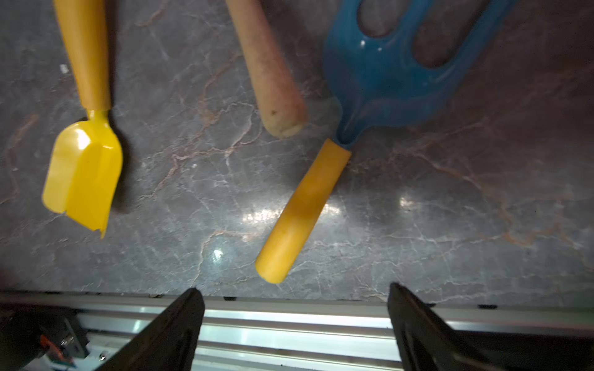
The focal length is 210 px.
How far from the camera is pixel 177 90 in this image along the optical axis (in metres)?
0.153

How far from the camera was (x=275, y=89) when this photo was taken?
95 mm

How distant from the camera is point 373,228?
14.3cm

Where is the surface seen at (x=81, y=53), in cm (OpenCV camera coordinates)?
(-14.3, -8.1, 14.0)

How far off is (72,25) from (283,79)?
15.0 cm

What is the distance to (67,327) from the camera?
10.65 inches

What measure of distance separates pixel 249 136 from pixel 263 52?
59 mm

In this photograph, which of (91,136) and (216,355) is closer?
(91,136)

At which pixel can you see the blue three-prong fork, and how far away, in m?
[379, 80], 0.116 m

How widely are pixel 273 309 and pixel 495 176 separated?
18.5cm

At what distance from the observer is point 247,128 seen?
5.81 inches

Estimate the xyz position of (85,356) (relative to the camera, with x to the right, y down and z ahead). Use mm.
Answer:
(-281, 222, 282)

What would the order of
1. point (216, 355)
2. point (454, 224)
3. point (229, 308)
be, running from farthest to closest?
point (216, 355), point (229, 308), point (454, 224)

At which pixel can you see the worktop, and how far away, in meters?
(449,208), 0.128 meters

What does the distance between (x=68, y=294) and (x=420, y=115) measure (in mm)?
431

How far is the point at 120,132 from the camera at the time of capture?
176 mm

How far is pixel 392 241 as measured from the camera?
142 millimetres

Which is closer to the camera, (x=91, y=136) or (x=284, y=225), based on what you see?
(x=284, y=225)

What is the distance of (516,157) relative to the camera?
113 mm
